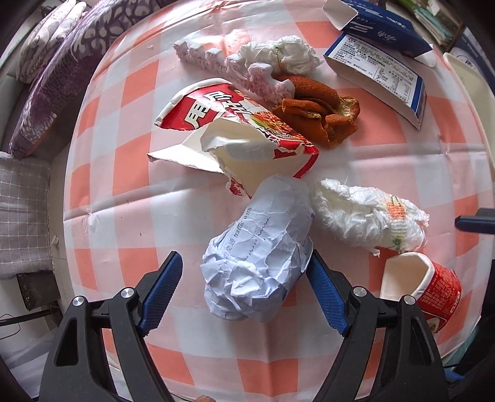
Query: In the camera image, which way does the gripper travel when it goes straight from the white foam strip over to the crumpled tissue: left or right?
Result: Right
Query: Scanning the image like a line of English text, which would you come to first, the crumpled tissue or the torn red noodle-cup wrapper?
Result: The torn red noodle-cup wrapper
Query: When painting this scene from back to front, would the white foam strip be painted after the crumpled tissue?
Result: No
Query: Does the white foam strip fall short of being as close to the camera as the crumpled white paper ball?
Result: Yes
